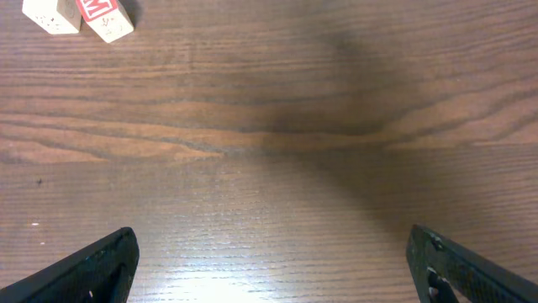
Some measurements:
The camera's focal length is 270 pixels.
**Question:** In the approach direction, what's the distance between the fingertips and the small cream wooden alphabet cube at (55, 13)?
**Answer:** 19.5cm

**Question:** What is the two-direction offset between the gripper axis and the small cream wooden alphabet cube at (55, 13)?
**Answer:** 18.9cm left and 8.2cm up

